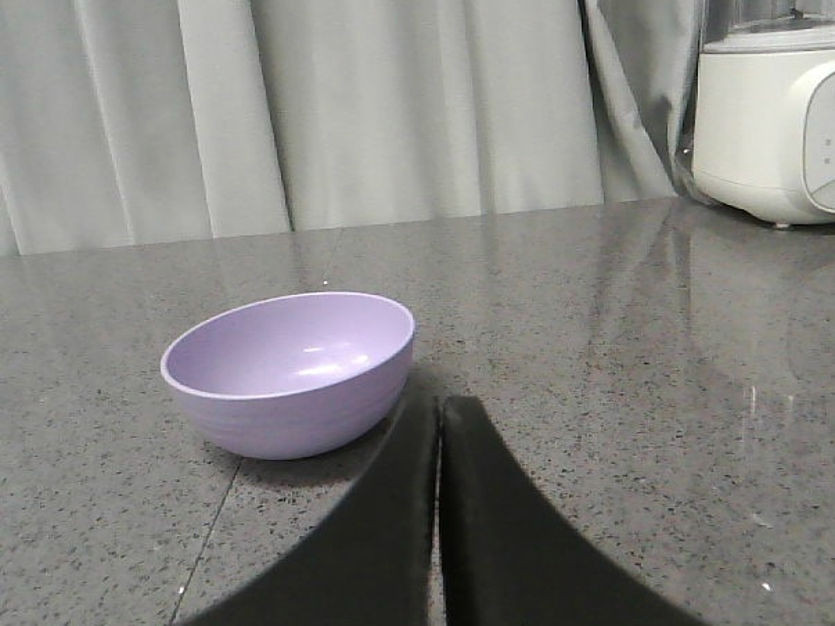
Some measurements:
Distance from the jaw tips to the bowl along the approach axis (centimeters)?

roughly 26.8 cm

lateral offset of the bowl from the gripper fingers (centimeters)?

left: 9.2 cm

